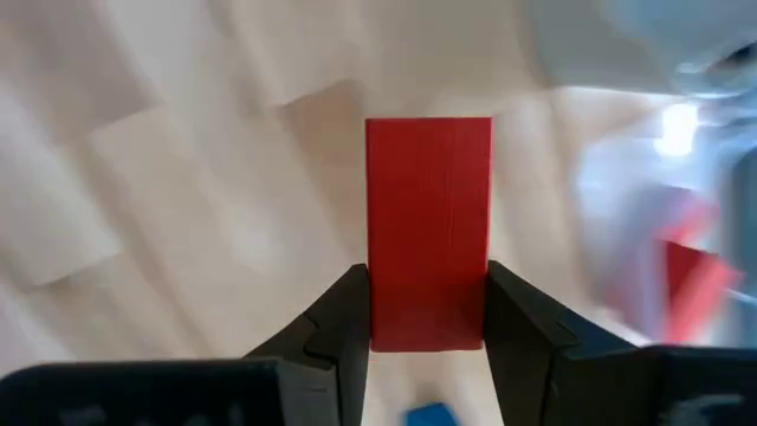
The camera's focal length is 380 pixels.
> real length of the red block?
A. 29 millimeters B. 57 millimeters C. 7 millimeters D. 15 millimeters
B. 57 millimeters
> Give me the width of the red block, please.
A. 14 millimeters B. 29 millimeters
B. 29 millimeters
